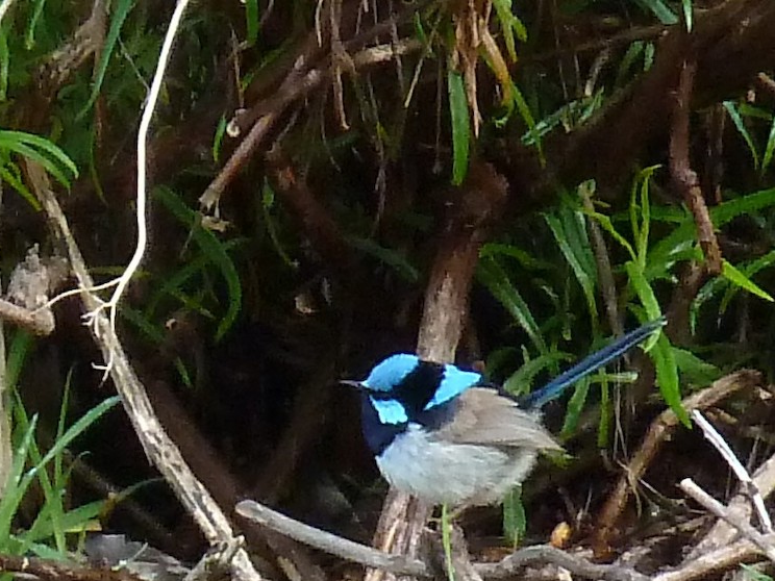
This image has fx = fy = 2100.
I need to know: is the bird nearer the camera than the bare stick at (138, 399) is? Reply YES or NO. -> NO
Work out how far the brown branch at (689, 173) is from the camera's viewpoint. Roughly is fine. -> Looks like 85 cm.
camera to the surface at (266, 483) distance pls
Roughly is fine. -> Depth: 95 cm.
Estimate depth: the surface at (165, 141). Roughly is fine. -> About 90 cm from the camera.
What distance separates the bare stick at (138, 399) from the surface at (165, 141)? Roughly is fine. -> About 13 cm.
